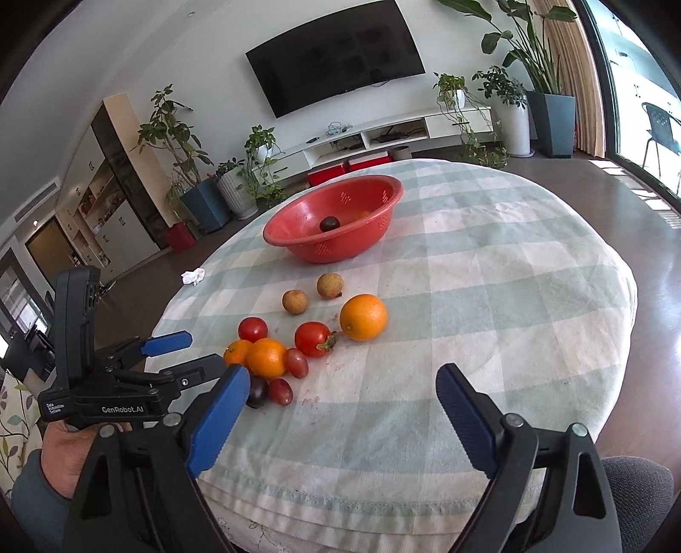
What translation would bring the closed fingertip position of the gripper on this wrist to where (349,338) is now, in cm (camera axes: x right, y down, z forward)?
(0.6, 0.0, 9.0)

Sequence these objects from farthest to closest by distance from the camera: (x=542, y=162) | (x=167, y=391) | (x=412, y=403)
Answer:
(x=542, y=162) → (x=412, y=403) → (x=167, y=391)

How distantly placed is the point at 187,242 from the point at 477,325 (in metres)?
3.001

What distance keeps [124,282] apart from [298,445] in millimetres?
4571

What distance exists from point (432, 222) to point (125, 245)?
441.1cm

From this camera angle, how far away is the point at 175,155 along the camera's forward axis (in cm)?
204.5

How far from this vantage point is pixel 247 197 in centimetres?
223.7

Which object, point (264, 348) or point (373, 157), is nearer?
point (264, 348)

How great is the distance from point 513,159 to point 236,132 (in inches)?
97.37

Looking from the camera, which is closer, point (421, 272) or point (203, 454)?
point (203, 454)

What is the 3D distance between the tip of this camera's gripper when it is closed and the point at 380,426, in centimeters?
6.6

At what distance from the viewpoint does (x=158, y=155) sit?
2.259 metres

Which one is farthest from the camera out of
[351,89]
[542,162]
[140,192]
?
[140,192]

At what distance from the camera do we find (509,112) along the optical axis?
125.5cm

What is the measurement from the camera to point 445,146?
1.939 metres

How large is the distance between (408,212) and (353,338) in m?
0.233

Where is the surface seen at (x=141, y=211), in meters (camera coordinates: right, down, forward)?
(-2.597, -1.094, 2.515)

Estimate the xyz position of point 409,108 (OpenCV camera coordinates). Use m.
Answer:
(0.574, -1.585, 1.745)

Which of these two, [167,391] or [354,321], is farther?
[354,321]

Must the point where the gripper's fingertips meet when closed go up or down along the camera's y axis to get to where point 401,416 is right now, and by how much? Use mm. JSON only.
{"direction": "down", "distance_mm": 46}

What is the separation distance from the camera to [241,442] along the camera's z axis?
18.1 cm

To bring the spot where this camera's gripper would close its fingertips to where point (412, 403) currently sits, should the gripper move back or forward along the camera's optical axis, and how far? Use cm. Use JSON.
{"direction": "forward", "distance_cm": 3.7}

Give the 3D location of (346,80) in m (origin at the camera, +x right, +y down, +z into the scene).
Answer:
(0.039, -1.765, 1.599)

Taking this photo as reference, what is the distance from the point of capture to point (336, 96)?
1.758 metres

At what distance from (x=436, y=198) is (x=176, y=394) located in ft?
1.354

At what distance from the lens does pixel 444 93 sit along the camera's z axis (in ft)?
4.394

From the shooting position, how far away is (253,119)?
194.2 cm
